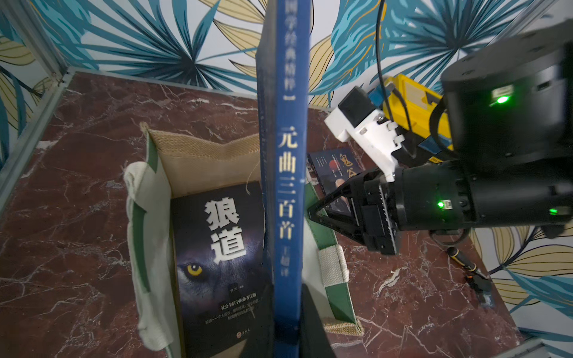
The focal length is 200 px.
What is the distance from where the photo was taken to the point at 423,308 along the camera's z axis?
48.0 cm

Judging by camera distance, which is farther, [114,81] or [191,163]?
[114,81]

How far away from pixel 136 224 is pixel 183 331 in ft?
0.520

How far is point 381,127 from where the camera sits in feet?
0.676

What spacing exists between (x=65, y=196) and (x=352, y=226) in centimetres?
50.0

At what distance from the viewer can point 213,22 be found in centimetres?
48.1

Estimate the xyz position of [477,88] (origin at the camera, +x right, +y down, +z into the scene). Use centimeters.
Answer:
(11.3, -5.0, 11.8)

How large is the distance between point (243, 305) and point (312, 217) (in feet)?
0.494

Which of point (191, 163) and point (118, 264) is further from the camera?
point (118, 264)

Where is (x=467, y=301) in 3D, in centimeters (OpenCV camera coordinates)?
(47.9, 30.4, 52.8)

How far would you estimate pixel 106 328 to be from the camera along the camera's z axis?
1.004ft

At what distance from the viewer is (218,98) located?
58.9 cm

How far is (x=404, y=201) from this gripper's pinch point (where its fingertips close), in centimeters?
14.0

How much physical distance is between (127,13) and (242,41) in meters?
0.250

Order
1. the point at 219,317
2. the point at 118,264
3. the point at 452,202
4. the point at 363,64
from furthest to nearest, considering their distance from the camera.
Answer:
the point at 363,64 → the point at 118,264 → the point at 219,317 → the point at 452,202

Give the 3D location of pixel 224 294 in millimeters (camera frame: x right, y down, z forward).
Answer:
(-85, 151, 278)

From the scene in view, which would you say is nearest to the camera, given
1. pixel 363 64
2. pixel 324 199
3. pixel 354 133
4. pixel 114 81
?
pixel 354 133

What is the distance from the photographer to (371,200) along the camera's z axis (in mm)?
181

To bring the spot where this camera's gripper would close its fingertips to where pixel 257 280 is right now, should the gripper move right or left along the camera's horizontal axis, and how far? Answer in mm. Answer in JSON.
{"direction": "left", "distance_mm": 42}

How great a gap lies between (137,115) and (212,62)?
23.5cm

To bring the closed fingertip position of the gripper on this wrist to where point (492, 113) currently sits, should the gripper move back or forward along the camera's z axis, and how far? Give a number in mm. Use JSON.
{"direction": "forward", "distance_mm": 24}

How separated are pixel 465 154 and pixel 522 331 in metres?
0.820

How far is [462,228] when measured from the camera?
0.541 ft

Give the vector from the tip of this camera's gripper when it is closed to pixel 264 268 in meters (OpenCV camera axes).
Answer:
(-0.032, 0.076, 0.207)

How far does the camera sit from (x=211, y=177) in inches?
12.11

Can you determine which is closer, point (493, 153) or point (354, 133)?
point (493, 153)

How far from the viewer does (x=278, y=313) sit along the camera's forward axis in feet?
0.237
